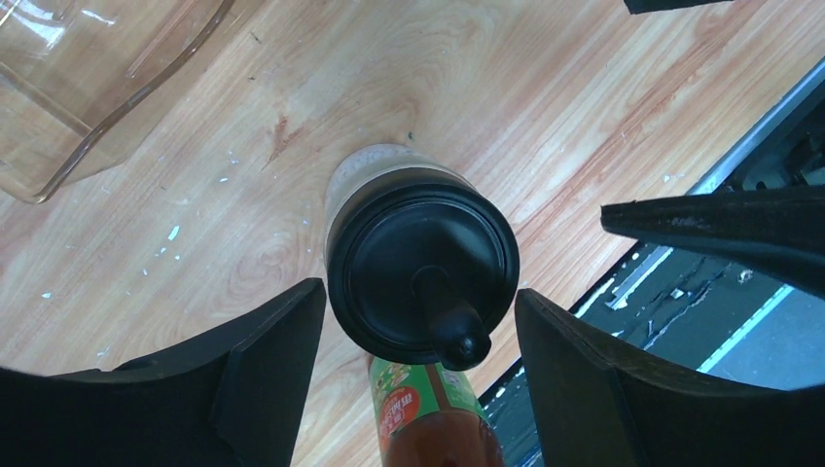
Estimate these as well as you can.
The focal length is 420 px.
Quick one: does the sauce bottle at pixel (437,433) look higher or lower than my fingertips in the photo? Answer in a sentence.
The sauce bottle at pixel (437,433) is lower in the photo.
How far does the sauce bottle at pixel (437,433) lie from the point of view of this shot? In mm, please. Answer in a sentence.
The distance between the lens and the sauce bottle at pixel (437,433) is 180 millimetres.
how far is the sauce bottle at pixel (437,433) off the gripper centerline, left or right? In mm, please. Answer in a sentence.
The arm's lateral step to align the jaws with the sauce bottle at pixel (437,433) is 9 millimetres to the right.
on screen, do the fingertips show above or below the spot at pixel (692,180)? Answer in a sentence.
In the image, the fingertips are below the spot at pixel (692,180).
